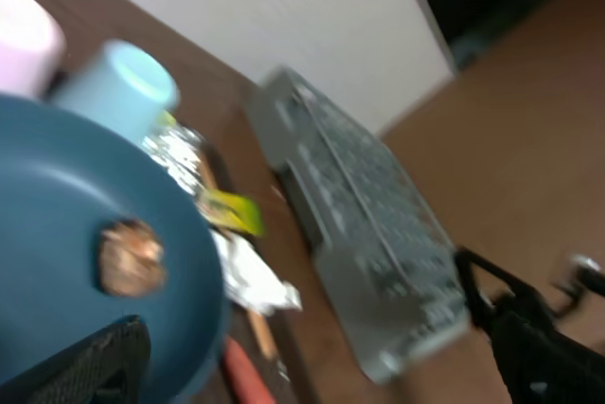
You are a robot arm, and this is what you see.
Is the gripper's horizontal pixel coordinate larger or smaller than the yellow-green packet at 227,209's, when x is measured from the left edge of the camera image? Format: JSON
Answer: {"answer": "larger"}
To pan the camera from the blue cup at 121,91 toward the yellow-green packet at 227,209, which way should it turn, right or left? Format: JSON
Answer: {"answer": "right"}
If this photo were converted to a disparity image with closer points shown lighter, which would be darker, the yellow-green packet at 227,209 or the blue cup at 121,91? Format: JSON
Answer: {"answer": "the yellow-green packet"}
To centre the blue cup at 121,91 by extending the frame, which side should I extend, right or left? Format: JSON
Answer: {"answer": "left"}
